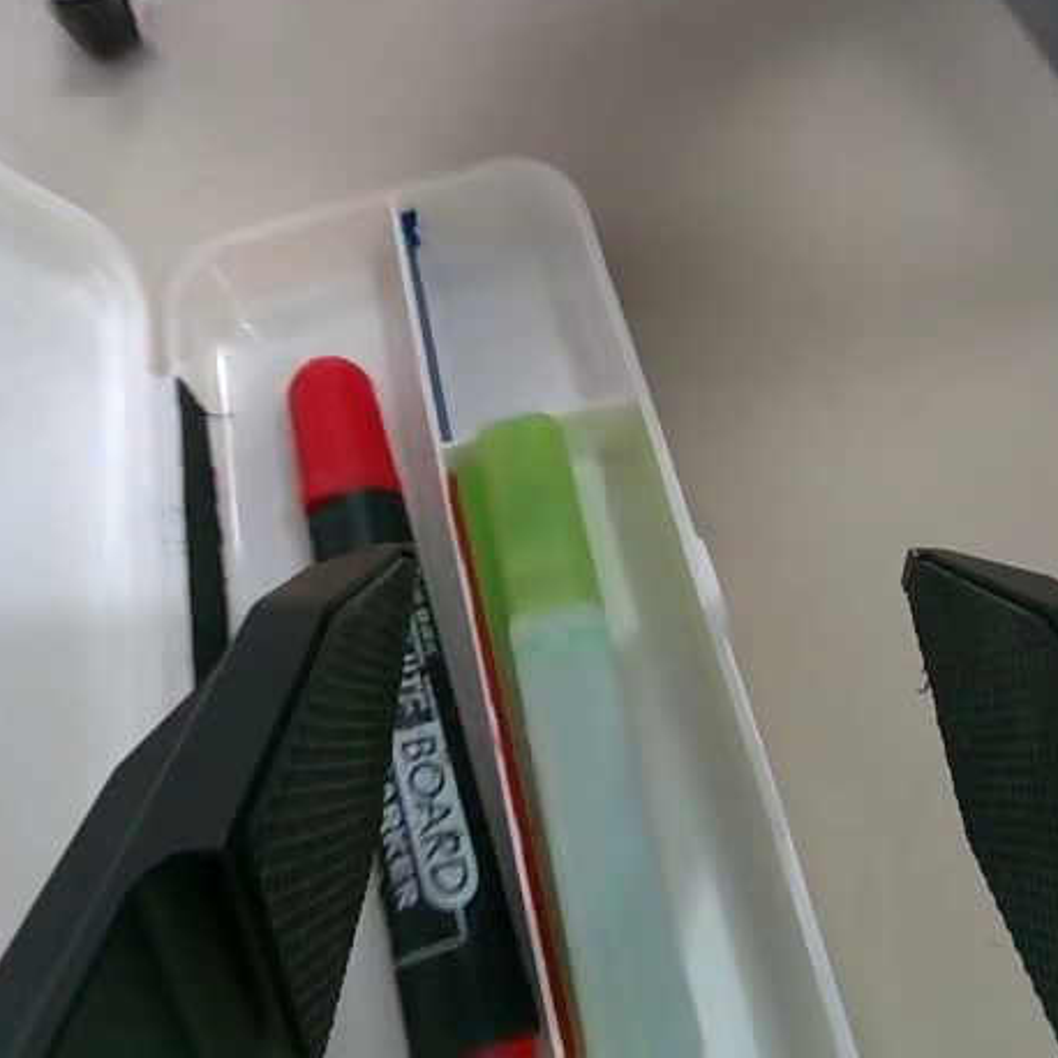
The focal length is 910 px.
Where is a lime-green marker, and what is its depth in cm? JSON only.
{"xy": [634, 994], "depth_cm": 11.7}
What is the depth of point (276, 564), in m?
0.165
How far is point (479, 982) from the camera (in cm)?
12.1
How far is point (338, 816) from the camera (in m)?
0.076
